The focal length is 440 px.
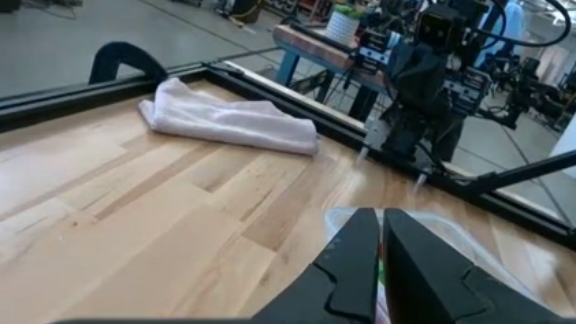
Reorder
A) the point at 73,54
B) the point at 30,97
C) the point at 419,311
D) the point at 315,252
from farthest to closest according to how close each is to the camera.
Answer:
the point at 73,54 > the point at 30,97 > the point at 315,252 > the point at 419,311

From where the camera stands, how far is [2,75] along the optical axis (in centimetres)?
252.3

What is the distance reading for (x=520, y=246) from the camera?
0.632 m

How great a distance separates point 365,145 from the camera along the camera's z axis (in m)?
0.750

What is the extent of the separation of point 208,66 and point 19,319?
59.6cm

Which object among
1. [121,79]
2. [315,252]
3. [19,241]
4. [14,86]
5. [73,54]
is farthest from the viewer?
[73,54]

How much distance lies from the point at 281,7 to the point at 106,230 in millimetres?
5170

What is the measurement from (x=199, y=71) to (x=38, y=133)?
1.173 ft

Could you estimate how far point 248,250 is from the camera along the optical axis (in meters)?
0.411

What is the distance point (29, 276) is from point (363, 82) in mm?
1532

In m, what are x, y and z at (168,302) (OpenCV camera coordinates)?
(-0.084, 0.101, 0.333)

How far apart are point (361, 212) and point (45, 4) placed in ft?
14.450

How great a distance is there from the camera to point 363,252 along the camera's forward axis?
79mm

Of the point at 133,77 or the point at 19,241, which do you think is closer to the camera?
the point at 19,241

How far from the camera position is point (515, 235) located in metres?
0.665

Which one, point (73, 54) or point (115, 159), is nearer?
point (115, 159)

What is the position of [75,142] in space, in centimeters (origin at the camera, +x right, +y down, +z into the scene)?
(-21.0, -2.0, 47.4)

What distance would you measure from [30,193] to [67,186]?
2.8 centimetres

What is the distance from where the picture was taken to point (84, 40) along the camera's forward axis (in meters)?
3.418

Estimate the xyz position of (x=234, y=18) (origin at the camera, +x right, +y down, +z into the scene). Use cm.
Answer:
(-62.9, -174.2, 546.3)

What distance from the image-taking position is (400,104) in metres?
0.724

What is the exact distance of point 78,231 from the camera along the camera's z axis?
1.203ft

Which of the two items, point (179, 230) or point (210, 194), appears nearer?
point (179, 230)
